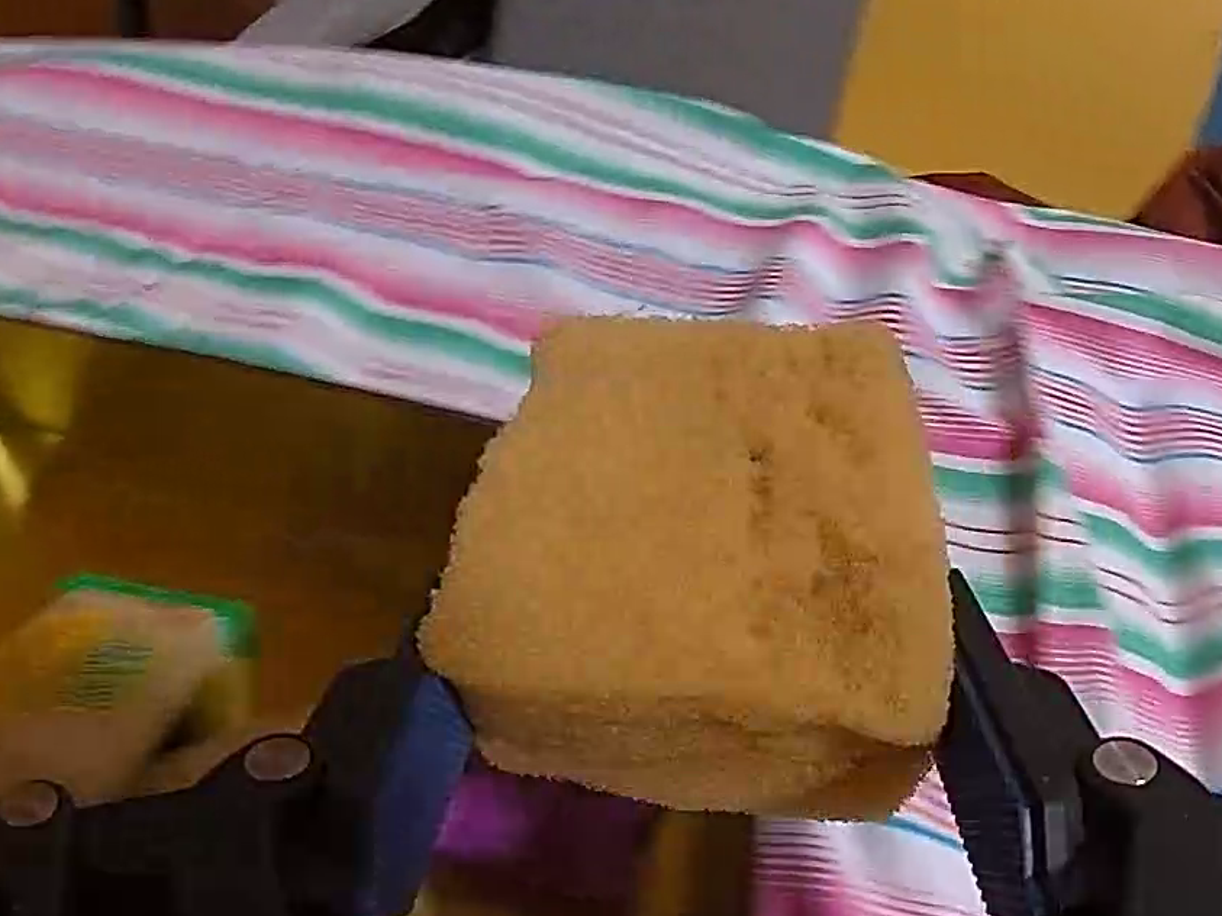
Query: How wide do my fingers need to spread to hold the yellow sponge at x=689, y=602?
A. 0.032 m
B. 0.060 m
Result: B.
